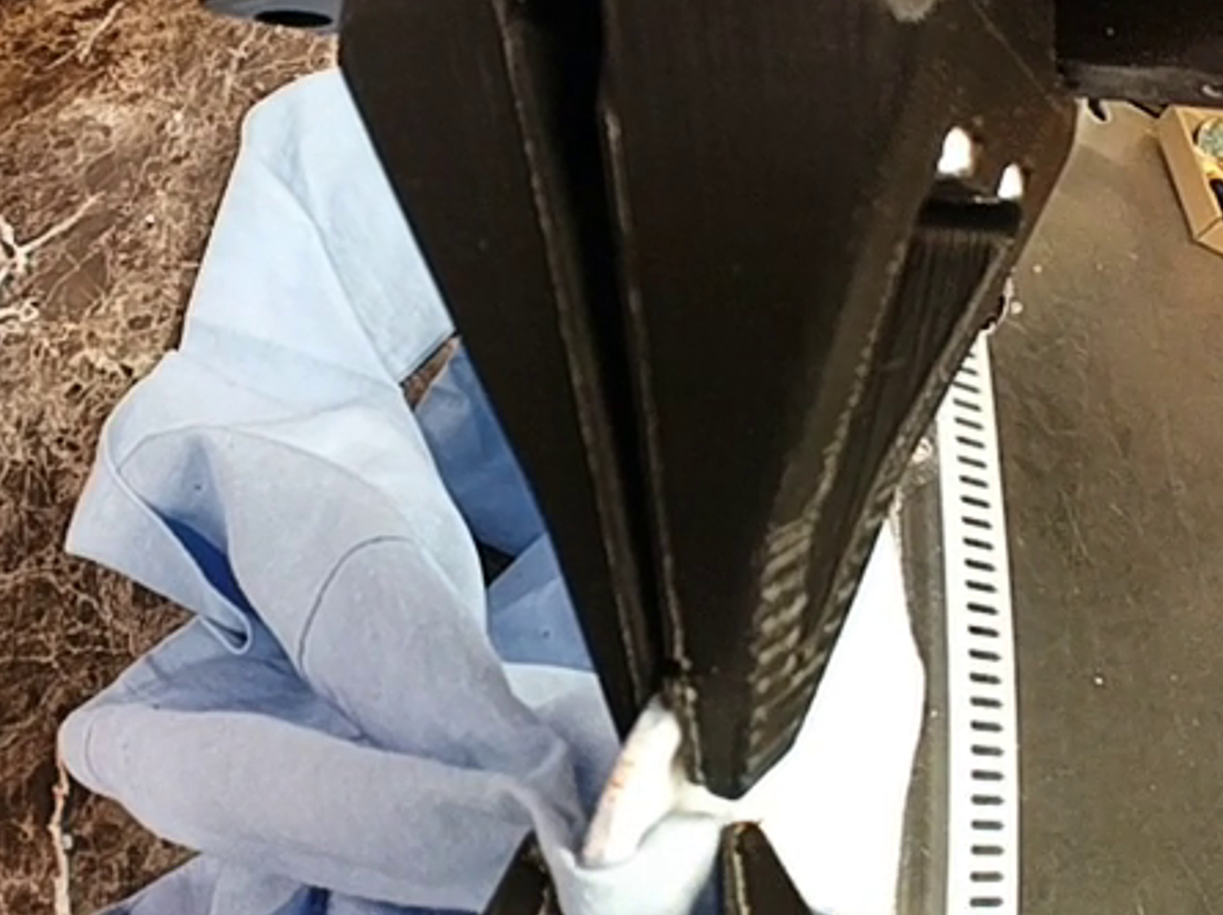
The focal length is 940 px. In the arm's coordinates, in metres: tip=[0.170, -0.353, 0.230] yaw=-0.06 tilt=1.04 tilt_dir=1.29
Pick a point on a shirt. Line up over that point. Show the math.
Shirt: pixel (320, 611)
Spot straight below the gripper: (413, 889)
Gap right in the image ≈ -0.037 m
Gap up in the image ≈ 0.040 m
Image right, in the arm's axes = (cos(yaw), sin(yaw)) = (cos(-0.06), sin(-0.06)) = (0.998, -0.060)
Image up, in the arm's axes = (-sin(yaw), cos(yaw)) = (0.060, 0.998)
Move = gap right * image right + gap up * image up = -0.037 * (0.998, -0.060) + 0.040 * (0.060, 0.998) = (-0.035, 0.042) m
Target = tip + move = (0.170, -0.353) + (-0.035, 0.042) = (0.135, -0.311) m
Length of the move = sqrt((-0.035)^2 + 0.042^2) = 0.055 m
Lined up before moving (within 0.02 m)? 0.055 >= 0.02, so no
